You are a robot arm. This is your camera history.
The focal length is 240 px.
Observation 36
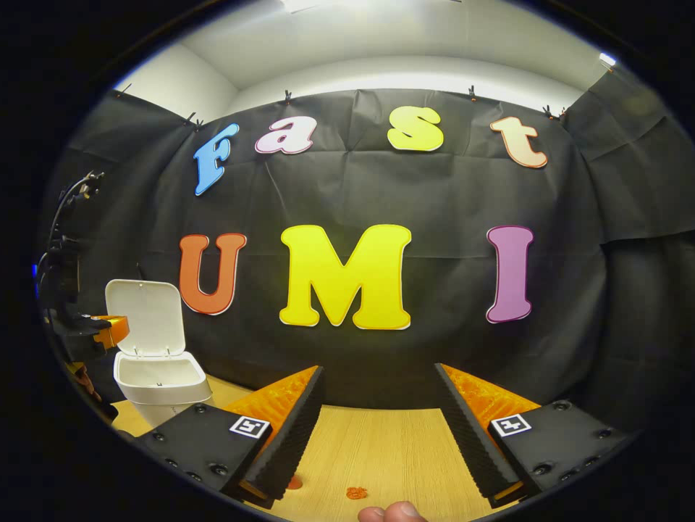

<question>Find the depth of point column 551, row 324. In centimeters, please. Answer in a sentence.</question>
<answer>Point column 551, row 324 sits 46.8 cm from the camera.</answer>
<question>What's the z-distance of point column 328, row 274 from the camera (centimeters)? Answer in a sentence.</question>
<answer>In camera coordinates, point column 328, row 274 has a depth of 60.5 cm.</answer>
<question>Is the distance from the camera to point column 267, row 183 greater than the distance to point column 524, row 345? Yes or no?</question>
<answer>yes</answer>
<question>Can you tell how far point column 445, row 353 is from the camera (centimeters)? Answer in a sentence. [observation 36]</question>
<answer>The depth of point column 445, row 353 is 53.7 cm.</answer>
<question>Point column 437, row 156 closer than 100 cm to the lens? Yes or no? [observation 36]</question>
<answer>yes</answer>
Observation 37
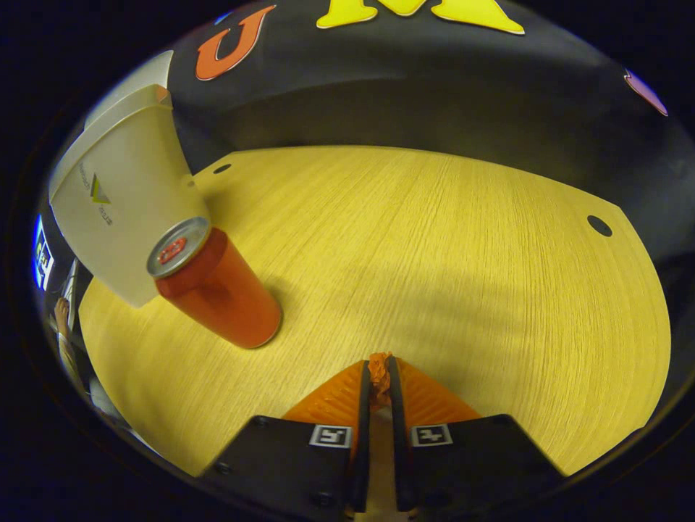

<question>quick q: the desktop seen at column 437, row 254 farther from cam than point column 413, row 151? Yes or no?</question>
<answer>no</answer>
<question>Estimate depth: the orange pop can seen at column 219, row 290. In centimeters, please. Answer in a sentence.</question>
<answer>The distance between the lens and the orange pop can seen at column 219, row 290 is 13.2 cm.</answer>
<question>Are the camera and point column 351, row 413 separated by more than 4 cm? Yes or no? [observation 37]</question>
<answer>yes</answer>
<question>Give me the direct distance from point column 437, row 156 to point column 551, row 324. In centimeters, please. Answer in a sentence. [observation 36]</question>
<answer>The vector from point column 437, row 156 to point column 551, row 324 has a length of 71.2 cm.</answer>
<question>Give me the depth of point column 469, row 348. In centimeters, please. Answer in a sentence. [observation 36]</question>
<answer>The scene depth at point column 469, row 348 is 52.6 cm.</answer>
